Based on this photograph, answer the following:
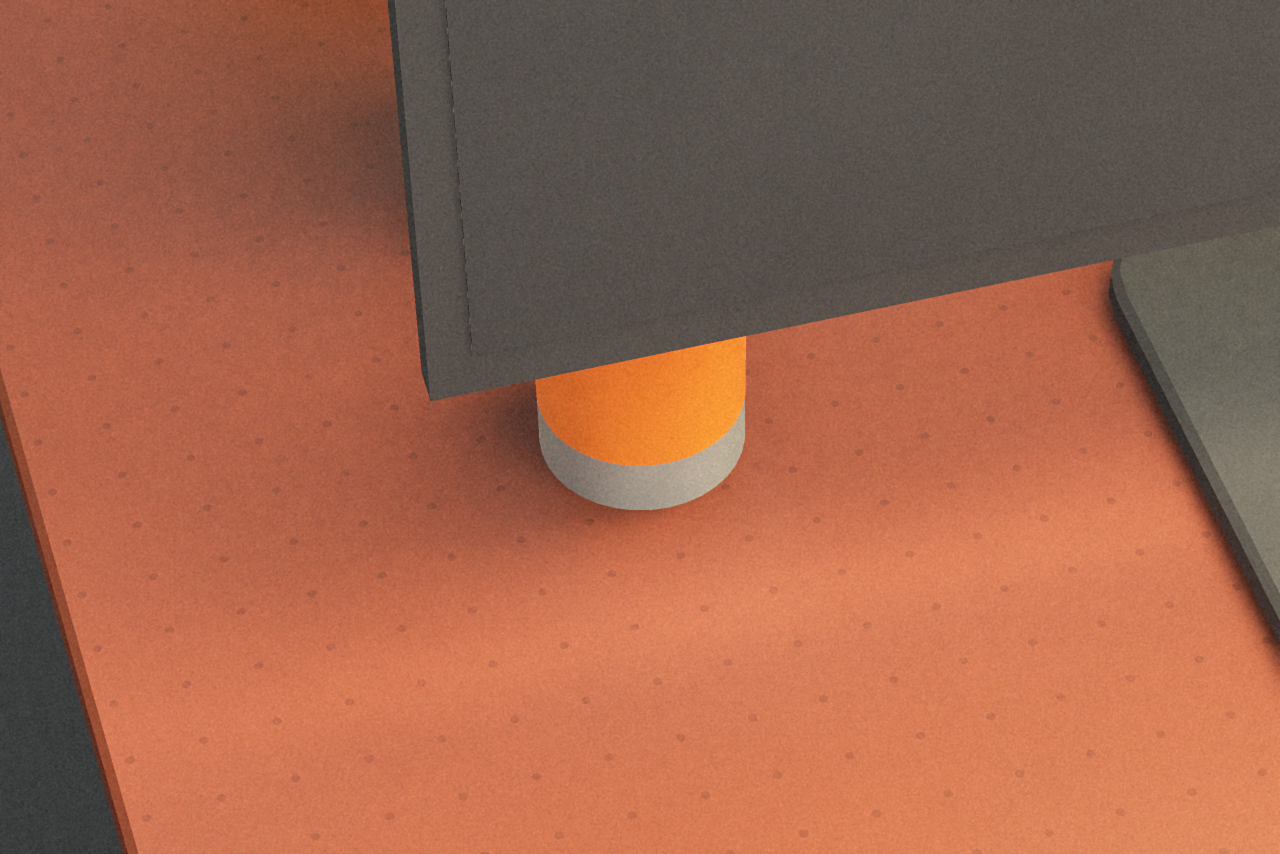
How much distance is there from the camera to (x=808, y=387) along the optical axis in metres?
0.834

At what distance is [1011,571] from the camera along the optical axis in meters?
0.795

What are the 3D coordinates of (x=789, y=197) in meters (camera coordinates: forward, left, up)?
(0.694, -0.029, 0.044)

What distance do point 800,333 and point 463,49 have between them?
21.7 cm

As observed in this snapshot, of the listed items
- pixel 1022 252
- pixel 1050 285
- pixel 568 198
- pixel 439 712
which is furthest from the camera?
pixel 1050 285

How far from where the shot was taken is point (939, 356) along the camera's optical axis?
840 millimetres

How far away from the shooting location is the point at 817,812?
2.465 ft

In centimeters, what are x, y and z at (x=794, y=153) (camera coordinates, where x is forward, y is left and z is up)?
(68.6, -2.9, 5.2)

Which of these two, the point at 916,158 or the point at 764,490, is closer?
the point at 916,158

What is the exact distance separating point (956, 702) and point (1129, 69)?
151 millimetres

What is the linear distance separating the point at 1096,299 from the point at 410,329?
16.2 centimetres

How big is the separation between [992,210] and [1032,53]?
0.040 m

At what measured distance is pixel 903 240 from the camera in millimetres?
712

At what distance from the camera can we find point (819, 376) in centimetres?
83.6

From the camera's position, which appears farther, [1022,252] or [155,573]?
[155,573]

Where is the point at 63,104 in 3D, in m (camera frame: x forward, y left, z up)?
(0.905, 0.145, 0.081)

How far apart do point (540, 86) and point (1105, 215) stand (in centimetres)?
13.1

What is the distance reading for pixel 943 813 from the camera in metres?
0.750

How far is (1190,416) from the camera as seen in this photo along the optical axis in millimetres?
812

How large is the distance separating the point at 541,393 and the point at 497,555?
3.7 centimetres

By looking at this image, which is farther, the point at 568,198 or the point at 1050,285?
the point at 1050,285

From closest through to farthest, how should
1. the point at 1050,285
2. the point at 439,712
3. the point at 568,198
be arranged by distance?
the point at 568,198
the point at 439,712
the point at 1050,285

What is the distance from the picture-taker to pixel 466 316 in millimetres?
695
